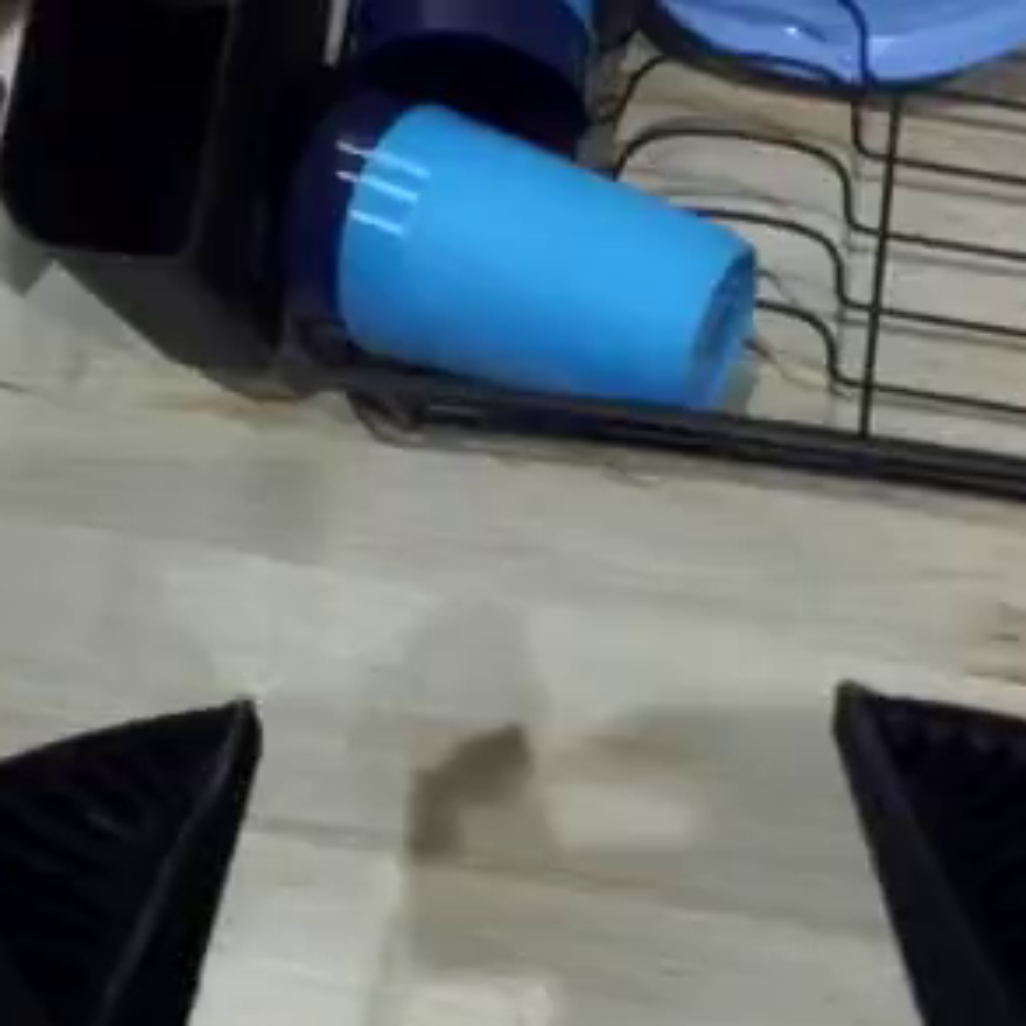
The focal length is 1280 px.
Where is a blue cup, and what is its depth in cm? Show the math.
Pixel: (502, 267)
Edge pixels: (480, 381), (554, 158)
Size in the image = √((554 - 480)² + (381 - 158)²) = 235 px
Real size ≈ 6.4 cm
Distance from the camera = focal length · real size / size in the image = 1280 · 6.4 / 235 = 34.9 cm
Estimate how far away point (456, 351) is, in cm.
36.3
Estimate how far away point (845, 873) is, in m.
0.422
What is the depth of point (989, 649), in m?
0.432
